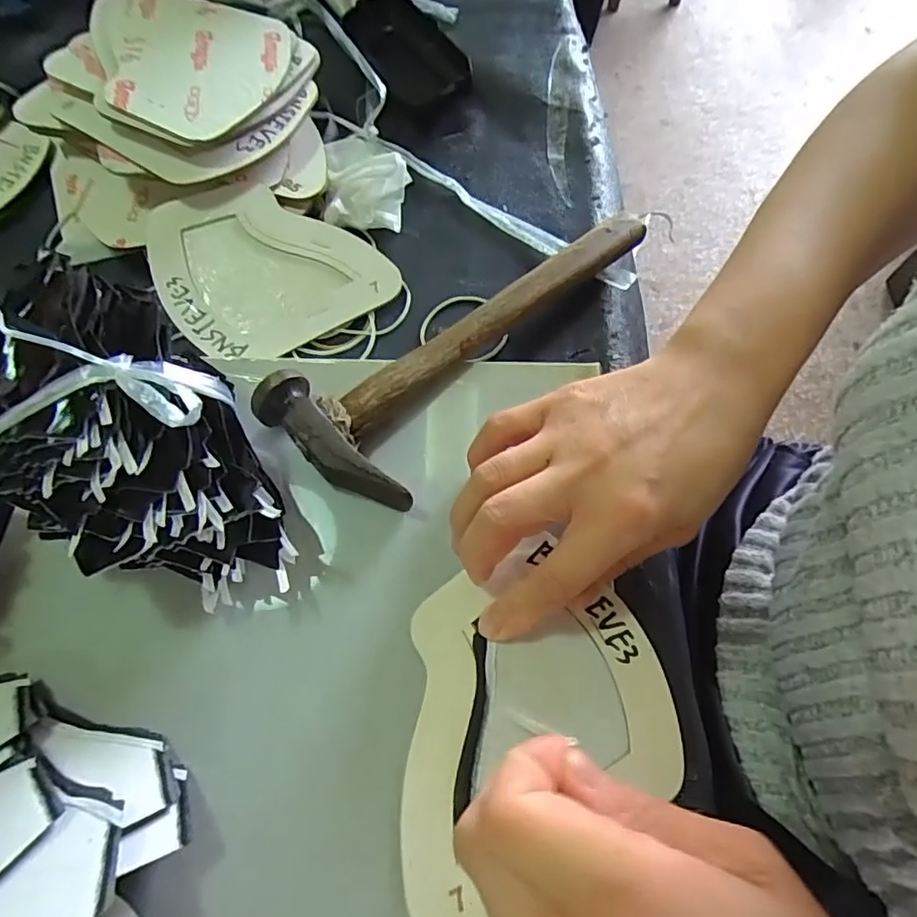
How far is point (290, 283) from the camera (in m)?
0.34
